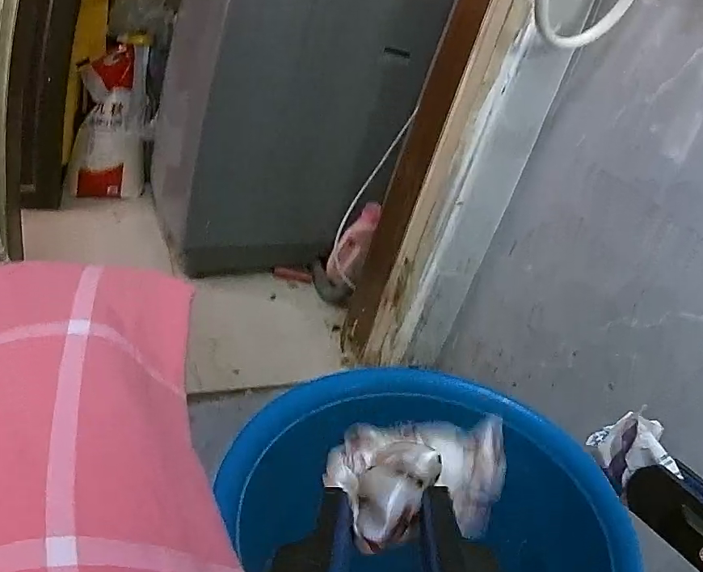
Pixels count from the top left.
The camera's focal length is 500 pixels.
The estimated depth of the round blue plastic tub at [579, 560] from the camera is 0.274 m.
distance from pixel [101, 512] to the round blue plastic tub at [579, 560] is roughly 0.303 m
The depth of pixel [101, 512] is 0.121 m.
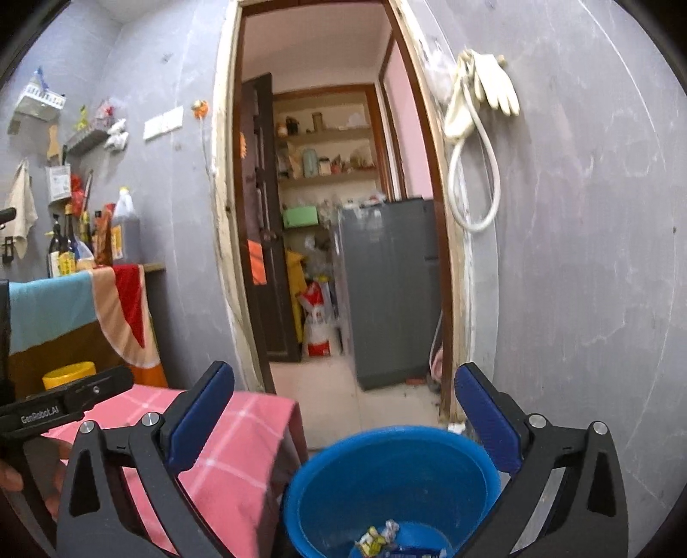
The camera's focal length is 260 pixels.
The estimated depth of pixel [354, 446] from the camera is 0.359 m.
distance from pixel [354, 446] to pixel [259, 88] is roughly 1.997 m
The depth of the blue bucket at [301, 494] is 0.264 m.
